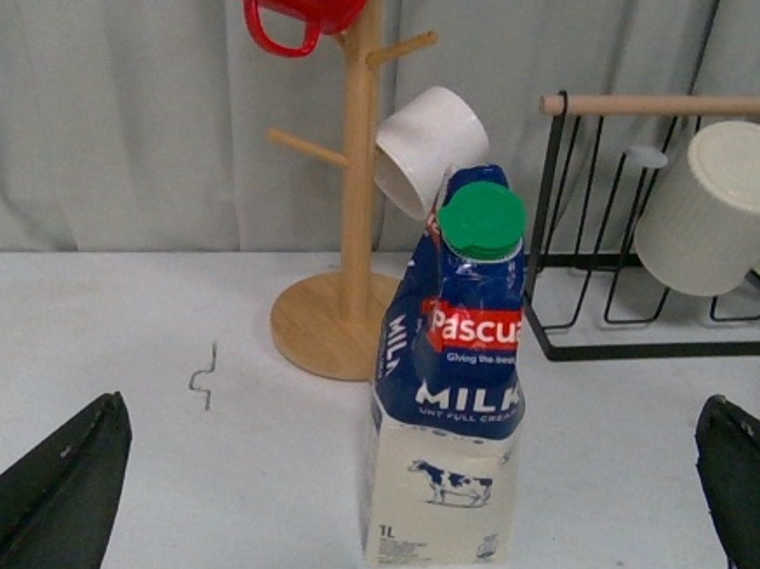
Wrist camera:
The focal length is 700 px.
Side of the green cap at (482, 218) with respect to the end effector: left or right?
It's right for the green cap at (482, 218).
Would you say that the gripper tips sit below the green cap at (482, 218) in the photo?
Yes.
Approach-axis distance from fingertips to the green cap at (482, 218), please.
Still 15.6 cm.
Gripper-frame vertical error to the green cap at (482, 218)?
Go 5.0 cm down.
